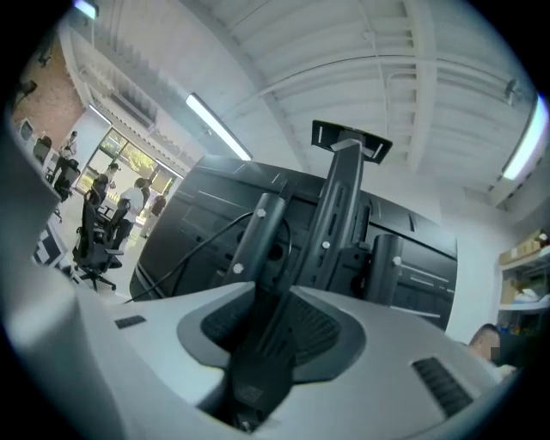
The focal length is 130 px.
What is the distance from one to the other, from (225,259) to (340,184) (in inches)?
11.13

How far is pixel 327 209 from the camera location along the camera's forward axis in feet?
0.79

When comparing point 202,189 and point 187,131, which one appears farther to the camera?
point 187,131

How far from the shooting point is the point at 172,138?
2.61m

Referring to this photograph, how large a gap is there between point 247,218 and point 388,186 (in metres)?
2.02

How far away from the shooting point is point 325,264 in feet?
0.68

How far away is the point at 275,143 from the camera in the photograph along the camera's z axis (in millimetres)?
1663

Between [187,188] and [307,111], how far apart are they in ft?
4.92

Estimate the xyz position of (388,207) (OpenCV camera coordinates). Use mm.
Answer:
(365, -33, 337)

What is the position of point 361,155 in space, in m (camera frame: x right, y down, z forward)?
(0.218, -0.156, 0.274)

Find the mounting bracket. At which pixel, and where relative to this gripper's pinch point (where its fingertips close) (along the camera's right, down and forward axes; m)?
(258,235), offset (-0.018, -0.025, 0.090)

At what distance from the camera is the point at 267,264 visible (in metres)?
0.23

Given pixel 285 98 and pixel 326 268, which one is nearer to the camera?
pixel 326 268

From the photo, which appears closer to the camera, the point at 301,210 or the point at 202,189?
the point at 301,210

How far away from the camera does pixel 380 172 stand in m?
1.34

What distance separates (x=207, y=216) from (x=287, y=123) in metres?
1.68

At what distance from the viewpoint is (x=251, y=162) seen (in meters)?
0.49

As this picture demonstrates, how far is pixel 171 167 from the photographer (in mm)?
3748
